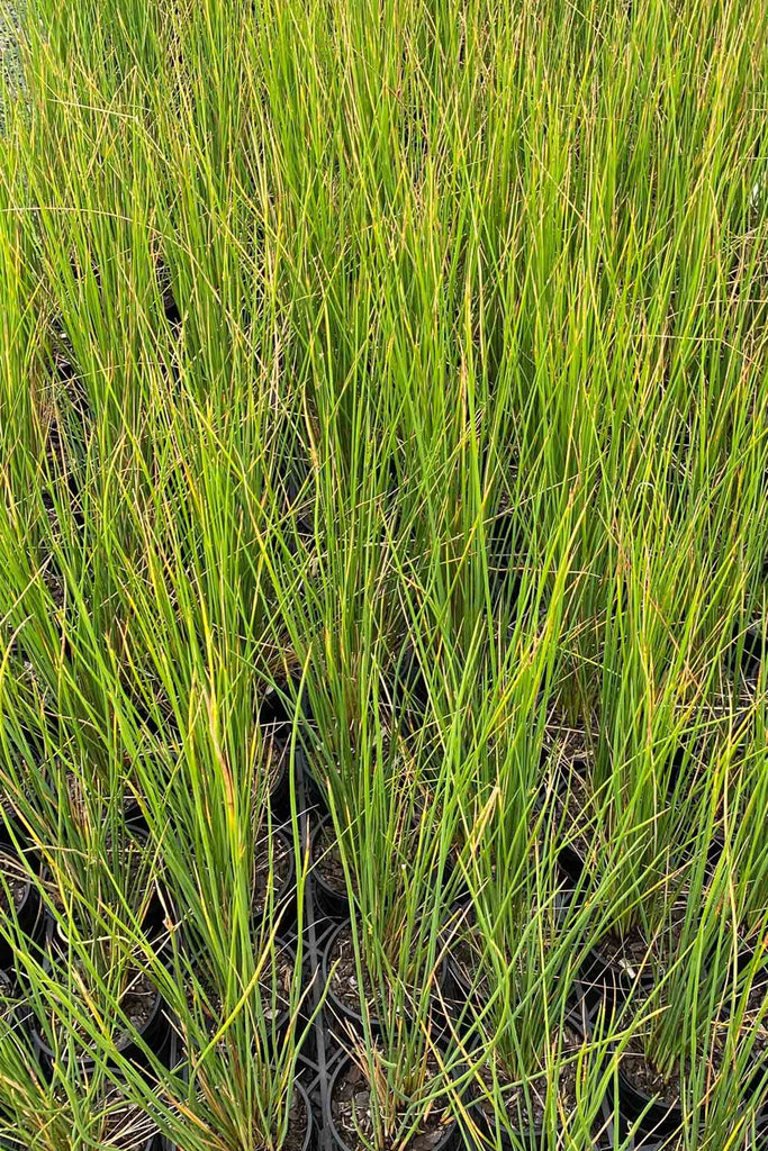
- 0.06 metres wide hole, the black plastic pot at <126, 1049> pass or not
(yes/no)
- no
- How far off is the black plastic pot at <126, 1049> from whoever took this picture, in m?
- 1.64 metres
